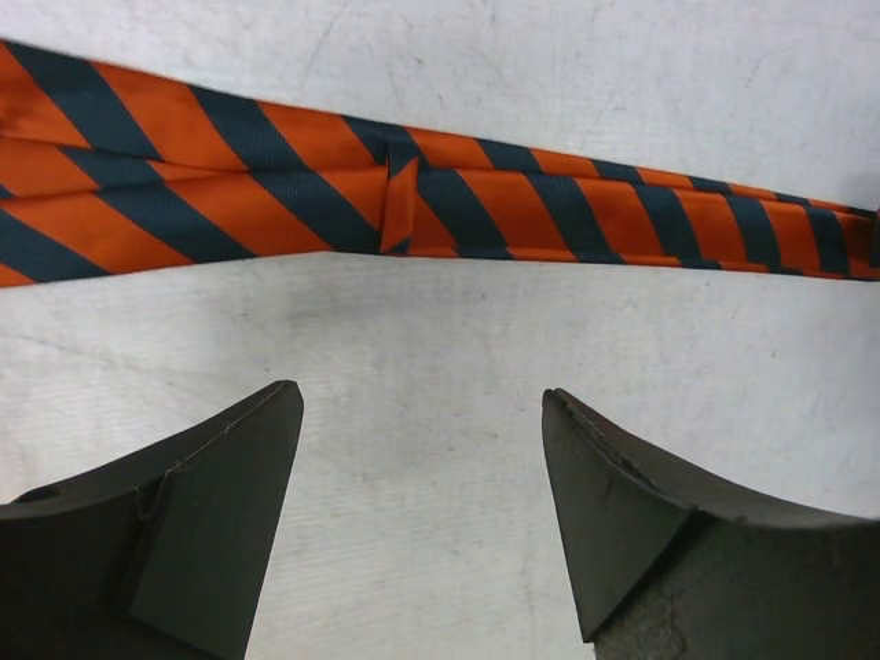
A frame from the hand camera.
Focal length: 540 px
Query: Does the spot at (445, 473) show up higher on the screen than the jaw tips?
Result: No.
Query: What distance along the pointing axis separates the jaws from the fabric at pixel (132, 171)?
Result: About 10 centimetres.
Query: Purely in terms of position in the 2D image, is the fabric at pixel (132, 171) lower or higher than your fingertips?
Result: Higher.
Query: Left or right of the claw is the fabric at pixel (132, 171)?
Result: Left.
